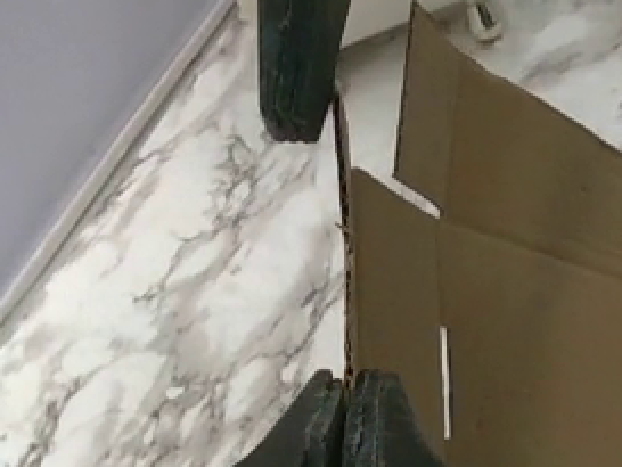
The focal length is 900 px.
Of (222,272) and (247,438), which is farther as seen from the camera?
(222,272)

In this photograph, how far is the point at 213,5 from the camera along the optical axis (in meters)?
0.78

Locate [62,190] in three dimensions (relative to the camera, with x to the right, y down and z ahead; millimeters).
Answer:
(-184, -31, 691)

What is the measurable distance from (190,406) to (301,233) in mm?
134

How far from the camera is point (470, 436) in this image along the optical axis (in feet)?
0.79

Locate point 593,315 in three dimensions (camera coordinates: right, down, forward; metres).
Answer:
(0.099, 0.029, 0.303)

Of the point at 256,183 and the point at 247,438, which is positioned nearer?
the point at 247,438

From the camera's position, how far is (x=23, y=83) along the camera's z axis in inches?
25.48

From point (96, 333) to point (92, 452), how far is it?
0.283 feet

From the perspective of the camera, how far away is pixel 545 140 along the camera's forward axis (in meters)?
0.28

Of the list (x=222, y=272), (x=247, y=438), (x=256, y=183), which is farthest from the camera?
(x=256, y=183)

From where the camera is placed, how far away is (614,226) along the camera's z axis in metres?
0.32

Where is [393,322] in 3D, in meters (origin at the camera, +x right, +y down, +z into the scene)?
(0.020, 0.022, 0.215)

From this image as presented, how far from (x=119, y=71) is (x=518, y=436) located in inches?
21.21

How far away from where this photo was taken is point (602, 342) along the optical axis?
0.30 m

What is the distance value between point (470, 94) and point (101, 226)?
443 millimetres

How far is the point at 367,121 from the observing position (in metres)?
0.63

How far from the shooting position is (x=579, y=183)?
11.79 inches

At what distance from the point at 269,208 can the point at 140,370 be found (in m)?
0.14

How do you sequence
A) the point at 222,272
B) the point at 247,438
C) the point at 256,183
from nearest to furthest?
the point at 247,438, the point at 222,272, the point at 256,183

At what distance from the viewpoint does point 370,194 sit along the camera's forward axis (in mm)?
217

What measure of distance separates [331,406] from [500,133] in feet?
0.54
